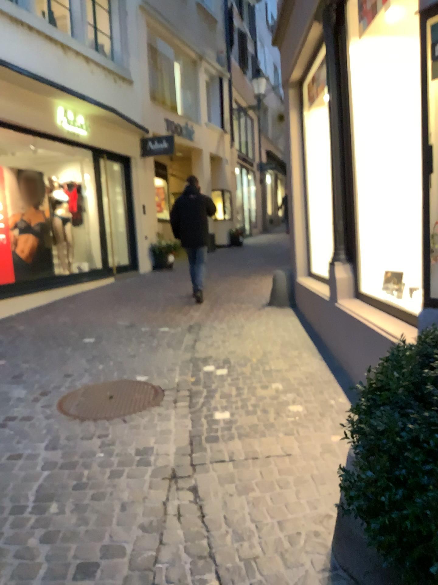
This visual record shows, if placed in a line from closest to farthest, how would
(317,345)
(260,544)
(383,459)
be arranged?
(383,459) < (260,544) < (317,345)

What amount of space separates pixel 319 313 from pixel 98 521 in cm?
289

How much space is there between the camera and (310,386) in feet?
11.3

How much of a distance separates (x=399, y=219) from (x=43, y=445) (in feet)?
9.39

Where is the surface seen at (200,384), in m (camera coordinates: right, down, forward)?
(-0.13, 0.73, 3.68)

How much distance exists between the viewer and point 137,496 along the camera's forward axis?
88.7 inches

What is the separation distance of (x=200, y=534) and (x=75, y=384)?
203 centimetres

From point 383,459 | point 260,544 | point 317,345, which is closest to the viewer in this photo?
point 383,459

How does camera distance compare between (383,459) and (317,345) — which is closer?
(383,459)

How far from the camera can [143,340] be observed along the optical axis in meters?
4.83

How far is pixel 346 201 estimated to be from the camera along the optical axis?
12.2 feet

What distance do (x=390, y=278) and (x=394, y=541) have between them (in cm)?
280

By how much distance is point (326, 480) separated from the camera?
2256 millimetres

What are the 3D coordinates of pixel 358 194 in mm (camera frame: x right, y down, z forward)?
(1064, -696, 3711)

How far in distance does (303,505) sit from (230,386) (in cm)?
153

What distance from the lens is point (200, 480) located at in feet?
7.77

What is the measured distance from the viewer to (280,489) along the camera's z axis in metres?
2.23

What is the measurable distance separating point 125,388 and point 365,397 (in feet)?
9.03

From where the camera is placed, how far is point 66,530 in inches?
79.4

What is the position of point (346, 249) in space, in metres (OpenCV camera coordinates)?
(0.99, -0.28, 3.77)

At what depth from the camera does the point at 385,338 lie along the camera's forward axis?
9.28 feet

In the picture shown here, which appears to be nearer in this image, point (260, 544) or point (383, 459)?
point (383, 459)
